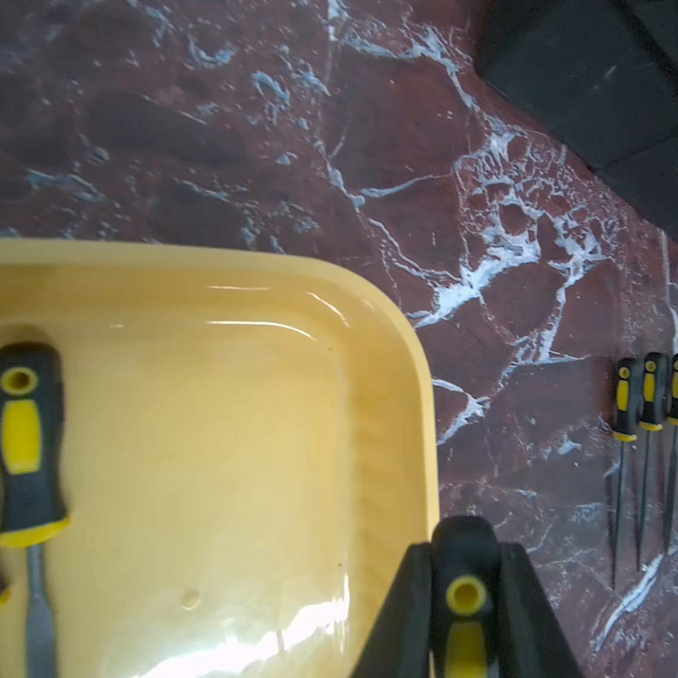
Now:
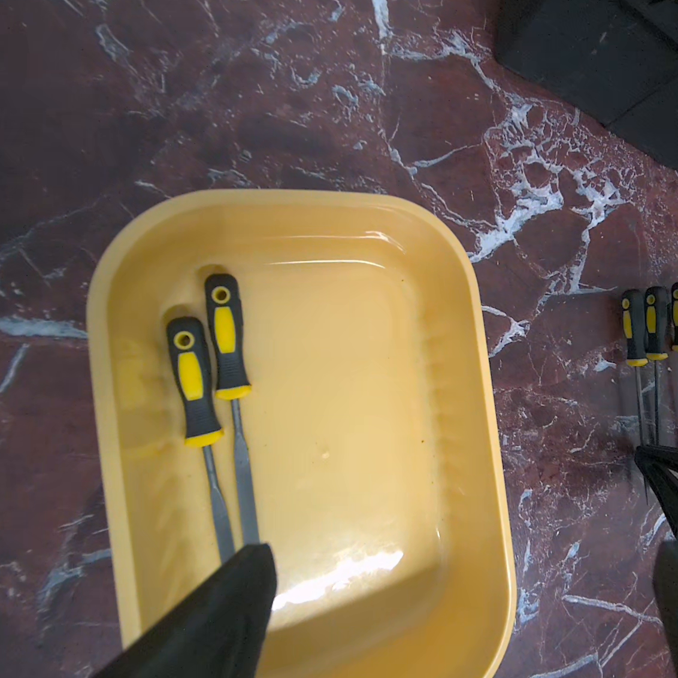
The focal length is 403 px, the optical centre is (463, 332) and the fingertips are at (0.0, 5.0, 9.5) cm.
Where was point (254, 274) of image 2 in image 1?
[94, 339]
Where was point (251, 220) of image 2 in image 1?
[91, 275]
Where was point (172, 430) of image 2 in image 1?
out of view
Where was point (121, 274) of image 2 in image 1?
out of view
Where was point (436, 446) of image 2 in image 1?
[357, 572]
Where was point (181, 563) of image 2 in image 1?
out of view
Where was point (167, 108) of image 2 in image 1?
out of view
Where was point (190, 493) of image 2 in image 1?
out of view
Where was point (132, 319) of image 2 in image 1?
out of view
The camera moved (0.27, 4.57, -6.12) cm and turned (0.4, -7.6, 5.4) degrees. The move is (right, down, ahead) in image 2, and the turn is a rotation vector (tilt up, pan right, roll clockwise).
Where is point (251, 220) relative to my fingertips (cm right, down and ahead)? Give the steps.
Match in image 1: (91, 275)
Lens distortion: small
With the camera's turn undone = (91, 275) rotated by (-0.4, 7.6, -5.4) degrees = (177, 313)
Shift in y = 313 - 220 = 93 px
Pixels from centre = 313 - 332 = -19 px
Depth = (focal length · move down - pixels from centre · move ahead) / shift = (403 · 4.57 - (-19) · (-6.12)) / 93 = (1841.71 - 116.28) / 93 = 1725.43 / 93 = 18.6 cm
Right of the camera ≈ -9.9 cm
Down from the camera ≈ -4.8 cm
From the fingertips = (right, down, depth) - fingertips = (-9.9, -4.8, 18.6) - (0.0, 5.0, 9.5) = (-9.9, -9.8, 9.1) cm
If I closed now, would that point be between the fingertips? no
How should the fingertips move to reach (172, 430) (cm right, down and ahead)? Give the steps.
Match in image 1: out of view, so can't triangulate
Depth ≈ 19.9 cm
Right of the camera ≈ -14.4 cm
Down from the camera ≈ 4.5 cm
From the fingertips = (right, down, depth) - fingertips = (-14.4, 4.5, 19.9) - (0.0, 5.0, 9.5) = (-14.4, -0.5, 10.4) cm
If I closed now, would that point be between the fingertips? no
